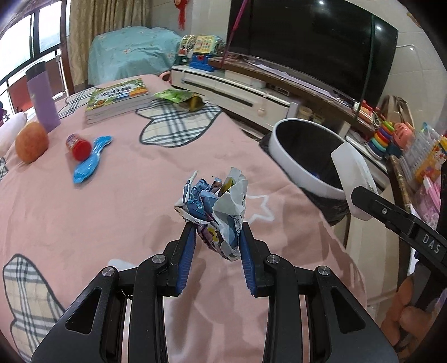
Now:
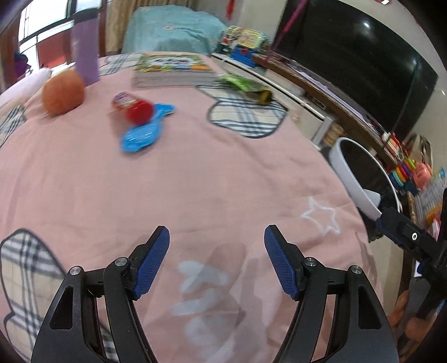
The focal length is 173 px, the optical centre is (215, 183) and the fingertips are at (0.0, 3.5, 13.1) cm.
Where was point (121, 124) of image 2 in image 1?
[72, 161]
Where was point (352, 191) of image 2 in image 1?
[292, 172]
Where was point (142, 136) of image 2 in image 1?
[84, 169]
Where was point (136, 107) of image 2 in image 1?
[76, 147]
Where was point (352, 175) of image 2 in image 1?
[287, 155]
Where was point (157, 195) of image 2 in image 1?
[95, 213]
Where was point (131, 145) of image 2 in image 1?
[78, 178]
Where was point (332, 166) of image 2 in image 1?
[267, 152]
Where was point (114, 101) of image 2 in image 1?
[66, 143]
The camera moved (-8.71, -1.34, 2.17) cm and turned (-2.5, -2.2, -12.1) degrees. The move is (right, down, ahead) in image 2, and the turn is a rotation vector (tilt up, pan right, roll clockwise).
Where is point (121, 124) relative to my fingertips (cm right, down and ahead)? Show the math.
Match in image 1: (72, 161)
Lens distortion: too large to triangulate
Estimated depth ≈ 20.3 cm
Right of the camera ≈ -12.9 cm
Down from the camera ≈ -8.2 cm
From the fingertips = (right, down, depth) - fingertips = (-12.9, -8.2, 20.3) - (0.0, 3.5, 13.1) = (-12.9, -11.7, 7.2) cm
If I closed now, would that point be between the fingertips? no
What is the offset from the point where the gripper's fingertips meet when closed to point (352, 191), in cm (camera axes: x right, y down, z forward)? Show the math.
Match in image 1: (292, 172)
Lens distortion: too large to triangulate
Estimated depth ≈ 19.5 cm
Right of the camera ≈ 20.4 cm
Down from the camera ≈ 1.2 cm
From the fingertips = (right, down, depth) - fingertips = (20.4, 1.2, 19.5) - (0.0, 3.5, 13.1) = (20.4, -2.3, 6.4) cm
If I closed now, would that point be between the fingertips? no
